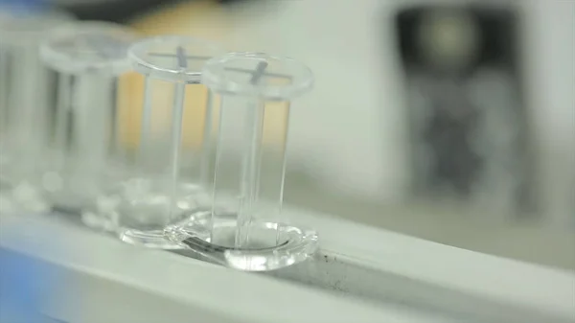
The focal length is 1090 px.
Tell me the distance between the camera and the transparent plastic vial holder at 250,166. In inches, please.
6.3 inches.
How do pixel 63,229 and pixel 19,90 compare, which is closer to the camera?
Pixel 63,229.
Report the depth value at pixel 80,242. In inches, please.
6.4 inches.
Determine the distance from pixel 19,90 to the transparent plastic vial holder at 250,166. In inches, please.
2.4 inches.
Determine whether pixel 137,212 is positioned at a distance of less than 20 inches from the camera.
Yes.
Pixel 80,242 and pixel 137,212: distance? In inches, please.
0.6 inches.
